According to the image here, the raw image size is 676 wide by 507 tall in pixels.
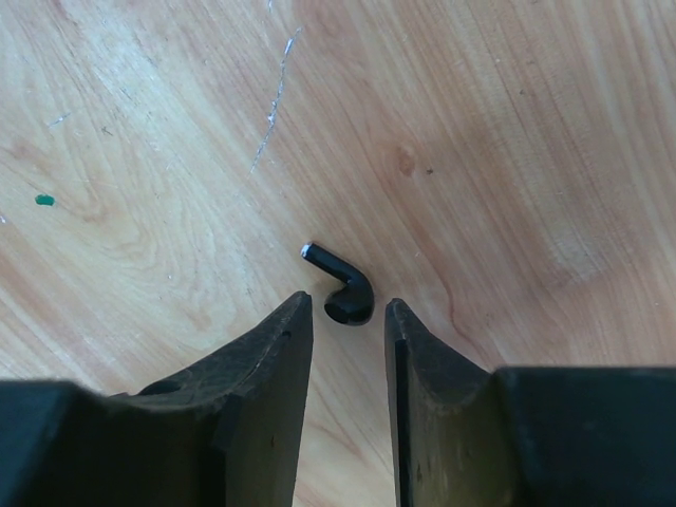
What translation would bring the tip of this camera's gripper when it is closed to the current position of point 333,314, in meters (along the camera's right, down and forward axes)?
(-0.005, 0.003, 0.005)

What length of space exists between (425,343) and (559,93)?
0.09 m

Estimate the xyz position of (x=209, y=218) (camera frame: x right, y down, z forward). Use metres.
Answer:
(-0.042, -0.012, 0.151)

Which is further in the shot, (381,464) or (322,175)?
(381,464)

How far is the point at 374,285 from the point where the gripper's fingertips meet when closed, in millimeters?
13

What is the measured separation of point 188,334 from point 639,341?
6.40 inches

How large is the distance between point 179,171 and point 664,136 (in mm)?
151

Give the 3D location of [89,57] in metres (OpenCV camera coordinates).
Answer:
(-0.073, -0.058, 0.136)

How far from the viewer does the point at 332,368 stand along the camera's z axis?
0.17 m

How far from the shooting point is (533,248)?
14.7cm

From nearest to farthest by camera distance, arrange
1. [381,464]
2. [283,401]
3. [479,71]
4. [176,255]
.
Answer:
[283,401] → [479,71] → [176,255] → [381,464]

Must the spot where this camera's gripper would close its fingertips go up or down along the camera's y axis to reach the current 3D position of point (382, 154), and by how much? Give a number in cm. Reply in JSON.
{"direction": "up", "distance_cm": 4.8}

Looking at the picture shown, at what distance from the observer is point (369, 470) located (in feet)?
0.60

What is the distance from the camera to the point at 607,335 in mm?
156

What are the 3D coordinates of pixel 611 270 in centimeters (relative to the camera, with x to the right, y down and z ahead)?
(9.3, 0.6, 14.8)

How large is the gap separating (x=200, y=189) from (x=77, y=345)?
0.08 meters

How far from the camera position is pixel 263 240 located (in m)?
0.15

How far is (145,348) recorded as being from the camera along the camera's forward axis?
170 mm

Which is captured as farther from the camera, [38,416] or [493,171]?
[493,171]

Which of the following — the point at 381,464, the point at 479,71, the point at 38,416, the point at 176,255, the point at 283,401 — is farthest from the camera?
the point at 381,464

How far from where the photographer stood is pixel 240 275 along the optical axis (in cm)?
15.7

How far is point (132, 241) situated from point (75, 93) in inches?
1.89

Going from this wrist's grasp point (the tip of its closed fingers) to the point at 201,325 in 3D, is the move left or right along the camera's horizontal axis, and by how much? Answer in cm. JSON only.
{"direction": "left", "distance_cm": 5.2}

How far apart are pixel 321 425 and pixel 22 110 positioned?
147mm

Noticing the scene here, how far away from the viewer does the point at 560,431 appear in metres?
0.03

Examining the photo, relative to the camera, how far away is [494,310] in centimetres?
15.5
